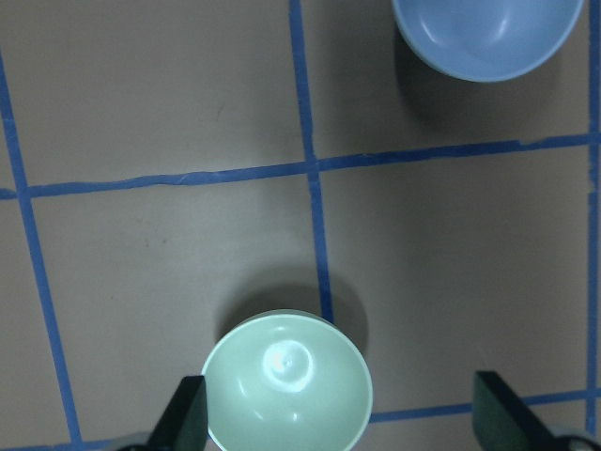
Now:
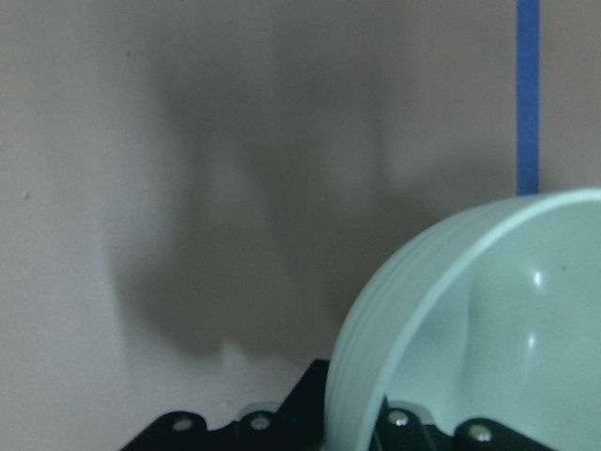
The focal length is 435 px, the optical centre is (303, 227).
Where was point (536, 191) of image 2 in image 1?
[328, 297]
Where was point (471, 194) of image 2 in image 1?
[295, 298]
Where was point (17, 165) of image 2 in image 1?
[107, 287]
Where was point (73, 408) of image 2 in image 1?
[127, 379]
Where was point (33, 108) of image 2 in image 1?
[113, 267]
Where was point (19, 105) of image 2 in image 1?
[108, 266]
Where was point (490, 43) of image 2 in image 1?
[299, 235]
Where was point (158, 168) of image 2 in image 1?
[158, 288]
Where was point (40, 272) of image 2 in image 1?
[115, 326]
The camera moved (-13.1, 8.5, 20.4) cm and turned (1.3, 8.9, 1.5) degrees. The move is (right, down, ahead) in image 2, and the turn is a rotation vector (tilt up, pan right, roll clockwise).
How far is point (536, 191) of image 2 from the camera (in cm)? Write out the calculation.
Match in image 1: (328, 297)
Lens distortion: small
Without the rotation = (328, 297) rotated by (-1.3, -8.9, -1.5) degrees = (262, 308)
Disparity in x = 262 - 536 = -274 px
Pixels from centre = 262 - 303 = -41 px
Depth = (focal length × move right - pixels from centre × move ahead) / disparity = (435 × (-13.1) - (-41) × 20.4) / (-274) = (-5698.5 - (-836.4)) / (-274) = -4862.1 / (-274) = 17.7 cm
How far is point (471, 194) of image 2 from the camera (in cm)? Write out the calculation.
Match in image 1: (295, 298)
Lens distortion: small
Without the rotation = (295, 298) rotated by (-1.3, -8.9, -1.5) degrees = (229, 310)
Disparity in x = 229 - 471 = -242 px
Pixels from centre = 229 - 303 = -74 px
Depth = (focal length × move right - pixels from centre × move ahead) / disparity = (435 × (-13.1) - (-74) × 20.4) / (-242) = (-5698.5 - (-1509.6)) / (-242) = -4188.9 / (-242) = 17.3 cm
